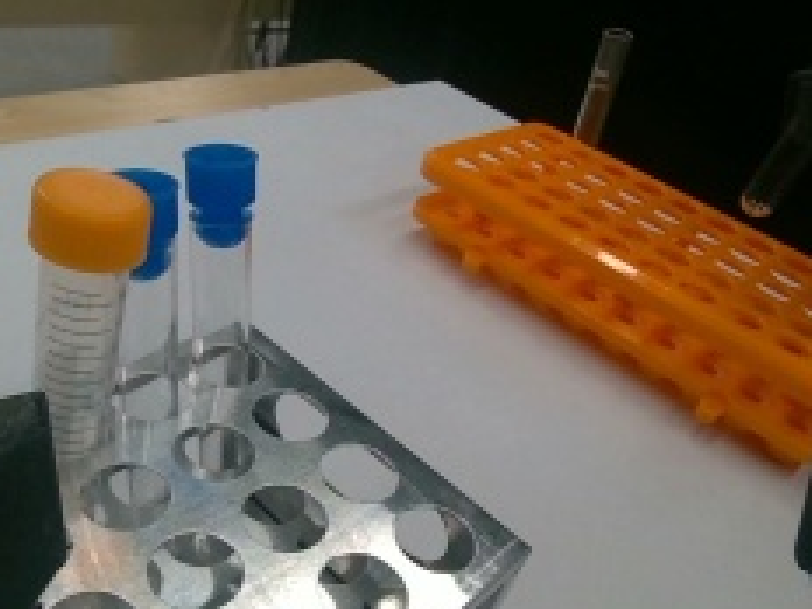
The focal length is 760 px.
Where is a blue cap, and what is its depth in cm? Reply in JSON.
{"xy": [218, 162], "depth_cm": 16.4}
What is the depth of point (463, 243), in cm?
39.8
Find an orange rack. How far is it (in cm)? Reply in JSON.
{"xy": [729, 313], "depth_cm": 33.8}
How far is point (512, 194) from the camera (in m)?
0.382
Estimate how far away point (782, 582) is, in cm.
28.6
